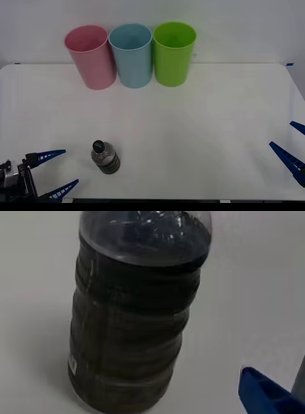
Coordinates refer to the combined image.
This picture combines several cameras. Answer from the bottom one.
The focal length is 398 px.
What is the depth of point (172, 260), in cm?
18.2
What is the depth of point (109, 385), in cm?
23.1
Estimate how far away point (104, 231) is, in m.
0.184
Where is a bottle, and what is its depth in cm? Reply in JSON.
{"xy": [139, 279], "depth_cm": 18.6}
